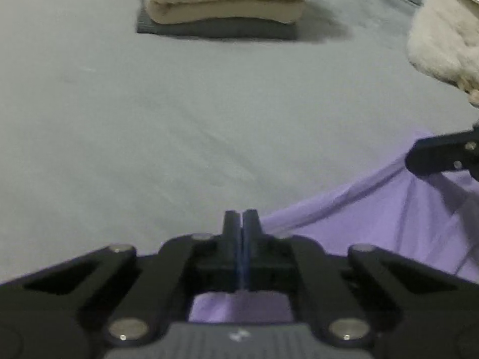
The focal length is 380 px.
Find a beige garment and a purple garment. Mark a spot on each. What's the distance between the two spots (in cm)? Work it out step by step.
Beige garment: at (246, 8), depth ≈ 43.6 cm
Purple garment: at (434, 220), depth ≈ 22.0 cm
Gap across the image ≈ 23.6 cm
Depth gap = 43.6 - 22.0 = 21.6 cm
Straight-line distance = sqrt(gap across the image^2 + depth gap^2) = sqrt(23.6^2 + 21.6^2) = 32.0 cm
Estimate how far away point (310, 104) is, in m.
0.34
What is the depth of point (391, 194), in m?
0.24
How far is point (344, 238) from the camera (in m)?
0.21
